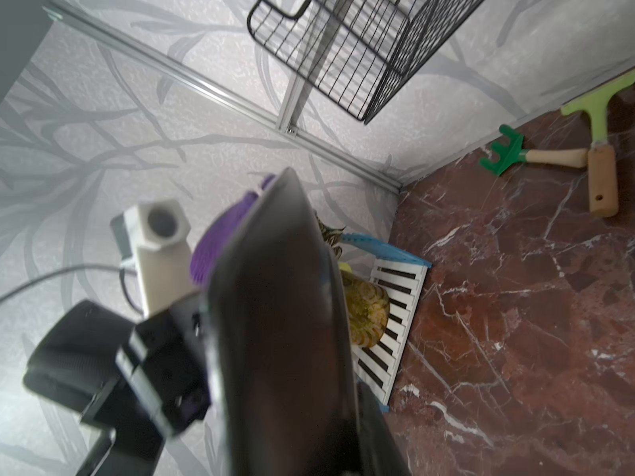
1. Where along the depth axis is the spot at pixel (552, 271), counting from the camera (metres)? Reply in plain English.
Along the camera's viewing axis, the spot at pixel (552, 271) is 0.334 meters out.
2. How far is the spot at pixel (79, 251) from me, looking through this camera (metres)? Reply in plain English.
The estimated depth of the spot at pixel (79, 251) from the camera is 0.615 meters.
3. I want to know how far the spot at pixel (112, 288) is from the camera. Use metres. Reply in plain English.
The depth of the spot at pixel (112, 288) is 0.625 meters.
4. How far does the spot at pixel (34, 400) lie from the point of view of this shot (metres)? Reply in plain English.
From the viewpoint of this photo, the spot at pixel (34, 400) is 0.567 meters away.
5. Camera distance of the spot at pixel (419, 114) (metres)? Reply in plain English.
The camera sees the spot at pixel (419, 114) at a depth of 0.570 meters.
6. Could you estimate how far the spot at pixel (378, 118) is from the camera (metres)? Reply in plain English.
The spot at pixel (378, 118) sits 0.622 meters from the camera.
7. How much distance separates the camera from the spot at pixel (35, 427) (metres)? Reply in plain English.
The camera is separated from the spot at pixel (35, 427) by 0.564 meters.
